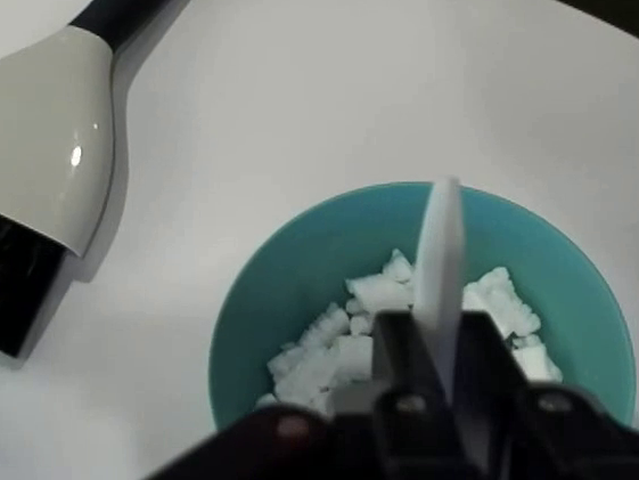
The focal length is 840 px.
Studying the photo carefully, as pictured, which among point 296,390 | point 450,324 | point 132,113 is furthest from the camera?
point 132,113

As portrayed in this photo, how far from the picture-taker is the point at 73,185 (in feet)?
1.49

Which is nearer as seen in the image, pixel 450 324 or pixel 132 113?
pixel 450 324

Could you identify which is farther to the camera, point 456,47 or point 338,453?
point 456,47

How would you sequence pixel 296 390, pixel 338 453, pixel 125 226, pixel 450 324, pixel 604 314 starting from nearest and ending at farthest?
pixel 338 453 < pixel 450 324 < pixel 604 314 < pixel 296 390 < pixel 125 226

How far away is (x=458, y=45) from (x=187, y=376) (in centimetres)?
25.5

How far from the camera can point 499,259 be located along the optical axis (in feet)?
1.36

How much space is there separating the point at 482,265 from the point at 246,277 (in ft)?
0.42

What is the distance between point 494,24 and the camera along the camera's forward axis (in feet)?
1.69

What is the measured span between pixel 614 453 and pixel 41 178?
15.59 inches

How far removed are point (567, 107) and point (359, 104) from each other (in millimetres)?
117

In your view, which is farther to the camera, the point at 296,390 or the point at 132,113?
the point at 132,113

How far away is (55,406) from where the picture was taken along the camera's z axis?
16.32 inches

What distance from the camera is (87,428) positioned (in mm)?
408

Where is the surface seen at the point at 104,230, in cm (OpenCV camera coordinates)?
(-12.1, -0.5, 46.4)

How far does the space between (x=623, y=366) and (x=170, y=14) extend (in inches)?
13.89

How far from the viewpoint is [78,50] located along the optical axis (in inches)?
19.16

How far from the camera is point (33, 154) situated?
1.509ft

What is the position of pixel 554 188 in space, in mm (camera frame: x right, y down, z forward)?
(125, -27, 457)

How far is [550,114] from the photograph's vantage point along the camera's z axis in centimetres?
48.1

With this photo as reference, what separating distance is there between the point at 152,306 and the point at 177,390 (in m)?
0.05

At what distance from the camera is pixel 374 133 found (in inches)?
19.02

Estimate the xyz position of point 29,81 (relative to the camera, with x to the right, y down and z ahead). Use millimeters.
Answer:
(-168, -91, 480)
